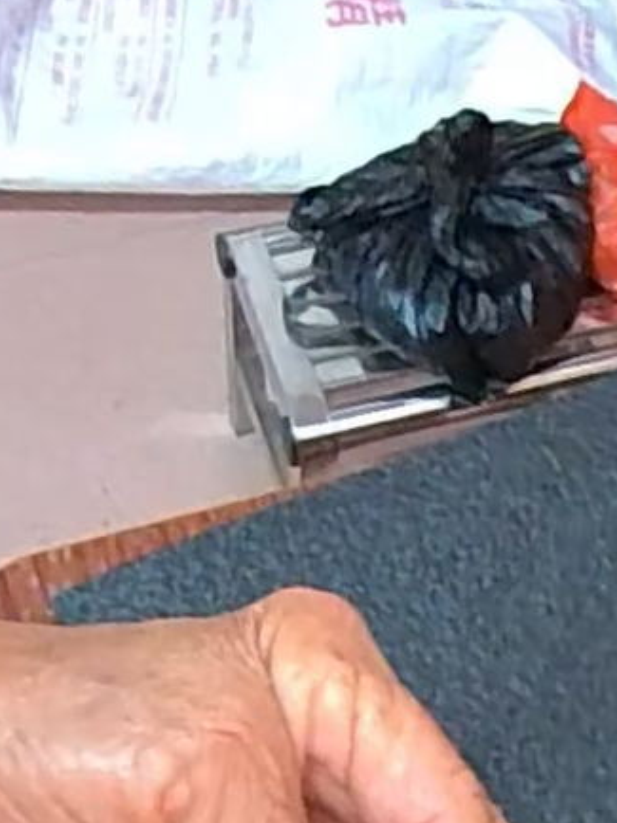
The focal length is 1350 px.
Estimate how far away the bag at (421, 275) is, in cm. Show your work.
Endpoints: (315, 291), (584, 152)
True size ≈ 19.4 cm
Apparent size = √((584 − 315)² + (291 − 152)²) = 303 px
Distance = focal length × true size / apparent size = 1350 × 19.4 / 303 = 86.4 cm
